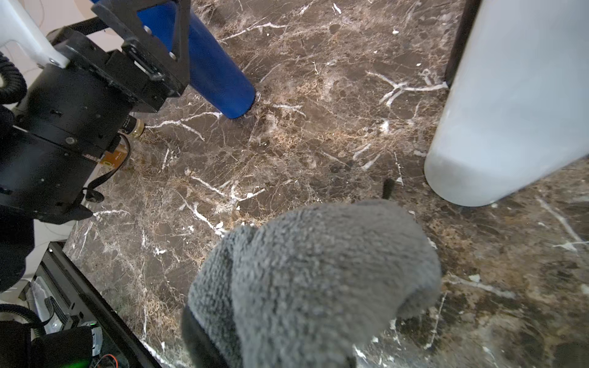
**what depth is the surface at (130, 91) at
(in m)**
0.164m.

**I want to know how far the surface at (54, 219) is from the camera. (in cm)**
16.7cm.

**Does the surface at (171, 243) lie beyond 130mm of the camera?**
Yes.

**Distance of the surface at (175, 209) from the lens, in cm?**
33.1cm.

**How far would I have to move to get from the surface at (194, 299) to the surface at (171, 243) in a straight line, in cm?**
28.6cm.

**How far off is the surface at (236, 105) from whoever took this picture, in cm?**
29.8cm.

